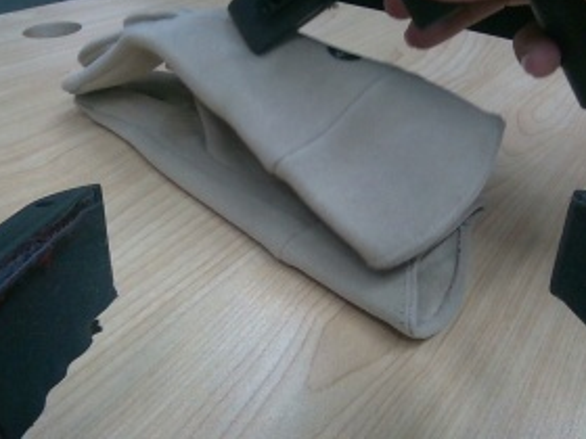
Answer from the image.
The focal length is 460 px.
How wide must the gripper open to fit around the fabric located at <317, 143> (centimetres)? 8.4 centimetres.
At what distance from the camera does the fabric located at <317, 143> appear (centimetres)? 17.8 centimetres.
